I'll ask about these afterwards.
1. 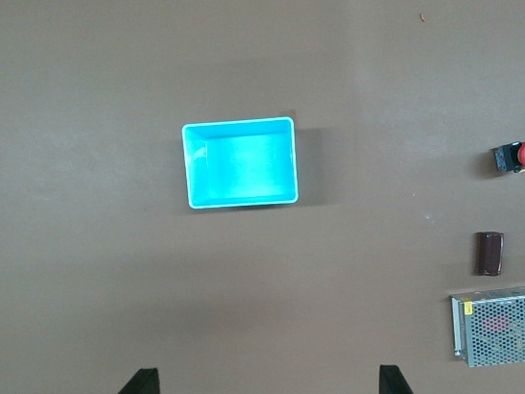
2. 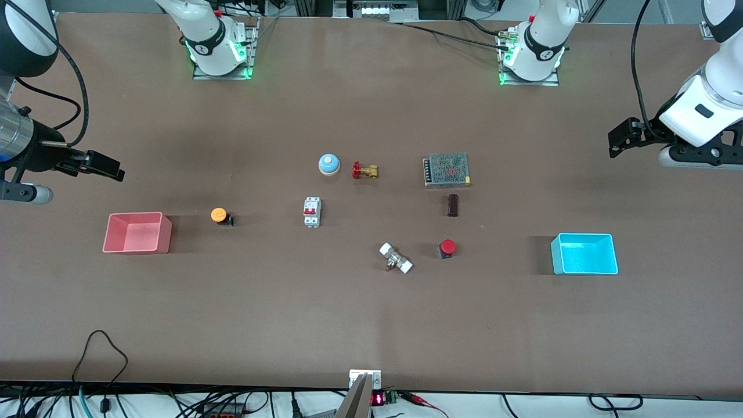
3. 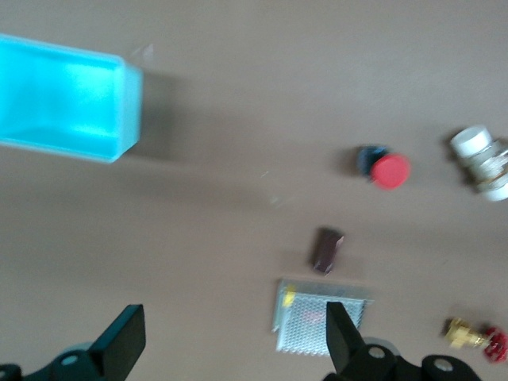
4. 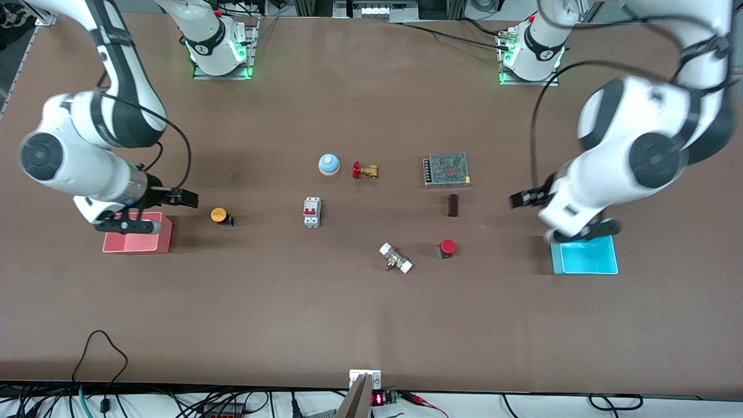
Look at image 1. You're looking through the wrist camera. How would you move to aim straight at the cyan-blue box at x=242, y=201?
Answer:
The move is 0.064 m left and 0.077 m up.
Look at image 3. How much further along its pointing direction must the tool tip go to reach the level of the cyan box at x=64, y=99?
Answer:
0.244 m in the pointing direction.
